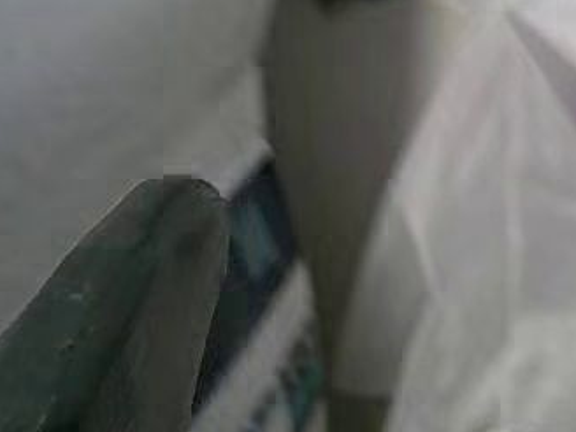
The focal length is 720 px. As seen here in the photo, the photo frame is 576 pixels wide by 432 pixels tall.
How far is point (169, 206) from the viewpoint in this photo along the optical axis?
0.087 m

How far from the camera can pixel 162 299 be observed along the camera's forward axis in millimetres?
77

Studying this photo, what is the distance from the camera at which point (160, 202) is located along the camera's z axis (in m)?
0.087

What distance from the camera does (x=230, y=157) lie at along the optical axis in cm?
35.3
